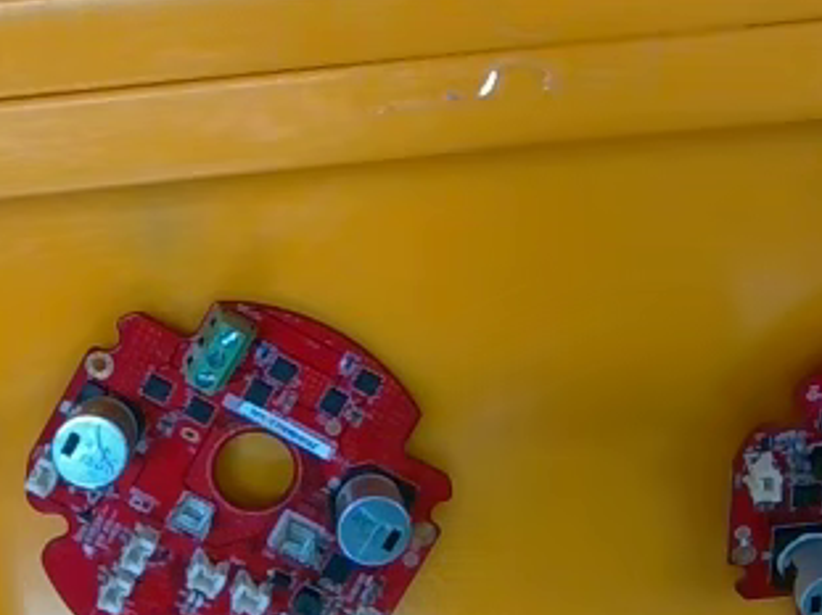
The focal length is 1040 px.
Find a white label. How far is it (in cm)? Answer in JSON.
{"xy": [239, 407], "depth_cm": 23.5}
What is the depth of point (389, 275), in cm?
23.2
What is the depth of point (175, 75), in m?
0.158
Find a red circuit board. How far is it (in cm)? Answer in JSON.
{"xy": [159, 566], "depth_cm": 23.8}
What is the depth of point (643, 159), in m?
0.225
